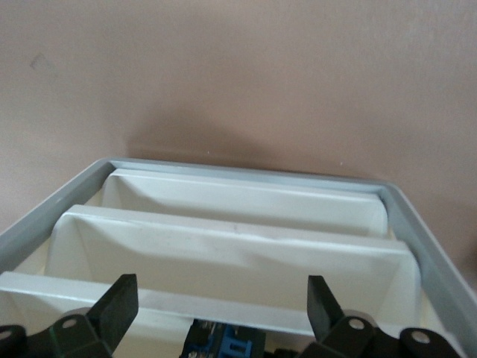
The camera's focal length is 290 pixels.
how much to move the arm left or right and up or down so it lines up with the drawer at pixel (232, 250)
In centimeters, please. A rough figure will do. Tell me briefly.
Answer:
Roughly 0 centimetres right and 1 centimetre up.
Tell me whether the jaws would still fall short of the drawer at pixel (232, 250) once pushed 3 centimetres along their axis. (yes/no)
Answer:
Yes.
